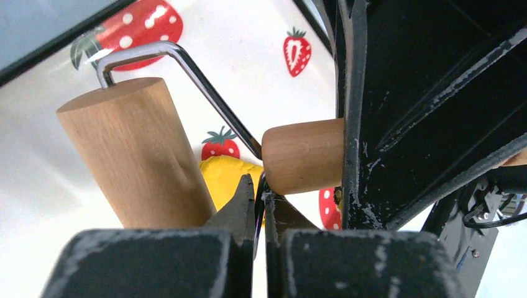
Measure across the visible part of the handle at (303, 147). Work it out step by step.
True size ≈ 2.7 cm
Edges: (301, 123), (309, 191)
Size in the image = √((309 − 301)² + (191 − 123)²) = 68 px
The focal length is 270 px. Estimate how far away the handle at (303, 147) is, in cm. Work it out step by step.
Depth = focal length × true size ÷ size in the image = 270 × 2.7 ÷ 68 = 10.7 cm
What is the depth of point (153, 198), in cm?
10.1
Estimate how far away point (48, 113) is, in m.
0.162
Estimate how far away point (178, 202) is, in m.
0.106
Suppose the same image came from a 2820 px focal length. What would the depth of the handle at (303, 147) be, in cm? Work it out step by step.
Depth = focal length × true size ÷ size in the image = 2820 × 2.7 ÷ 68 = 112.0 cm
